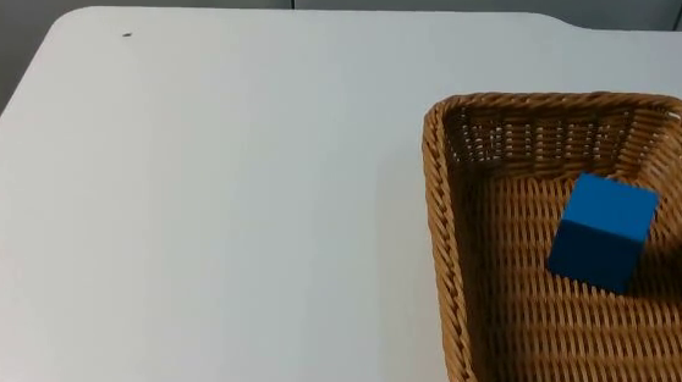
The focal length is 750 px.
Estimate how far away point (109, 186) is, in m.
0.60
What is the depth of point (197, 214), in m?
0.57
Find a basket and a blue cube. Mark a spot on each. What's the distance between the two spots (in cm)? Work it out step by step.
Basket: at (577, 380), depth ≈ 45.7 cm
Blue cube: at (606, 219), depth ≈ 47.1 cm
Offset across the image ≈ 10.1 cm
Depth offset = 47.1 − 45.7 = 1.4 cm
Total distance = √(offset across the image² + depth offset²) = √(10.1² + 1.4²) = 10.2 cm
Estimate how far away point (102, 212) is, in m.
0.58
